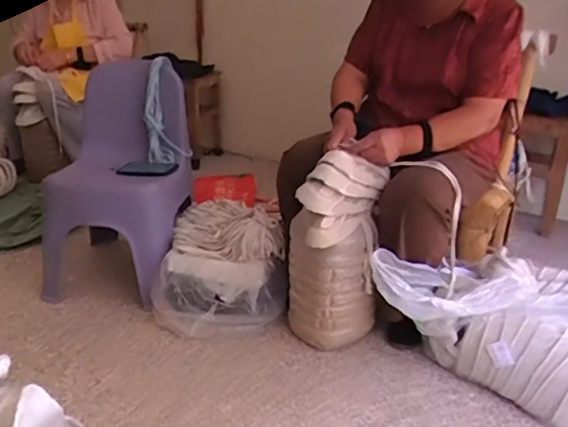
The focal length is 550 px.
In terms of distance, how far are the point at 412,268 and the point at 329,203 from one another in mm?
227

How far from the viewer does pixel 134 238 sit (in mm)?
1350

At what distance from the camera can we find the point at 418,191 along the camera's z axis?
1119mm

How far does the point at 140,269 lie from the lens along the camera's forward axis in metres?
1.367

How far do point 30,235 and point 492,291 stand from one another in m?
1.421

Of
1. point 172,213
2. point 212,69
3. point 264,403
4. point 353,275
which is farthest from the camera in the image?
point 212,69

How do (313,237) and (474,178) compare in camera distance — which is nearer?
(313,237)

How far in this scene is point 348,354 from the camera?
126.9 centimetres

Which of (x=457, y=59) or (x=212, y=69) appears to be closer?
(x=457, y=59)

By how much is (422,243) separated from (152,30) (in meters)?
1.998

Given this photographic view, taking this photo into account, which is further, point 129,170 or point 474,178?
point 129,170

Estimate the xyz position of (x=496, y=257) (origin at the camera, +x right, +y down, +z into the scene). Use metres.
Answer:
(0.486, 0.101, 1.259)

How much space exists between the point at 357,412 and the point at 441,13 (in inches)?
33.35

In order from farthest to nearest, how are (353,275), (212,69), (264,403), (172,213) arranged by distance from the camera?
(212,69) > (172,213) > (353,275) > (264,403)

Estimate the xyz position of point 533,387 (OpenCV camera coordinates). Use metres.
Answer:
(0.501, 0.349, 1.103)

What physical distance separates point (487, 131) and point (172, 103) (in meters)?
0.804

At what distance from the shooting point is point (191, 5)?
8.034 feet

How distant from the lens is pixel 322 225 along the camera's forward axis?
1.119 meters

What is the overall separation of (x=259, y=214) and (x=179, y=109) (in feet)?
1.272

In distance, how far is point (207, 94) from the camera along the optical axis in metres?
2.456

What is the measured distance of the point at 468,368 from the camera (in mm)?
1181

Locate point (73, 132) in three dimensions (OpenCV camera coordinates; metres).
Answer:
(-0.772, -0.296, 2.012)

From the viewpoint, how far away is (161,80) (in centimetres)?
147.3
